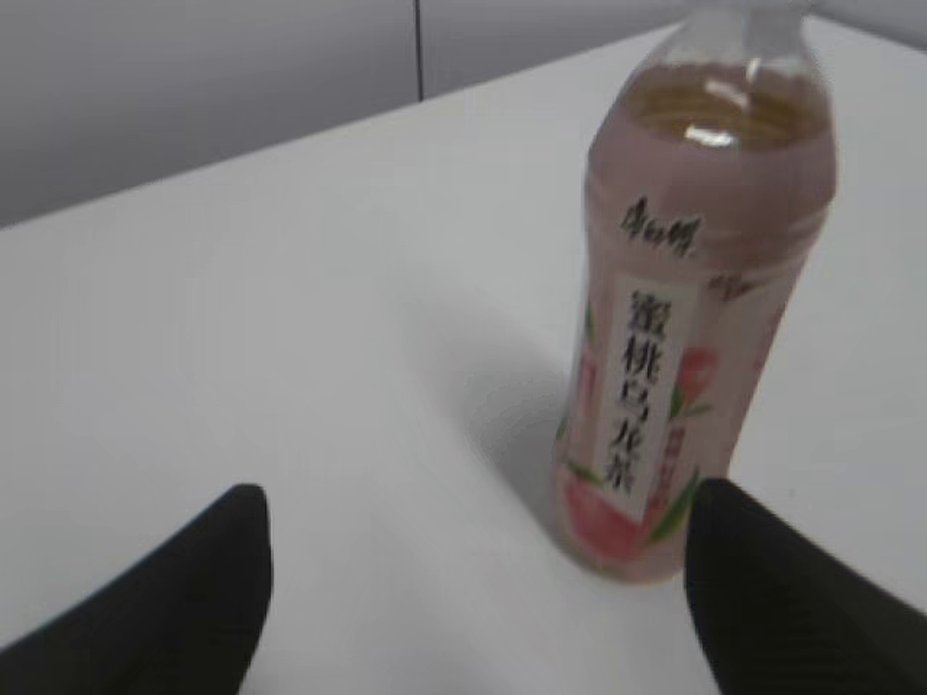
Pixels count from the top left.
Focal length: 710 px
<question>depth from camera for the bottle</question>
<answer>18.7 centimetres</answer>
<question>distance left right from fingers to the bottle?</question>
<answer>Right 5.4 centimetres</answer>
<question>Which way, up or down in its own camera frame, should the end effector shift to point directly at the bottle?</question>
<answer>Up</answer>
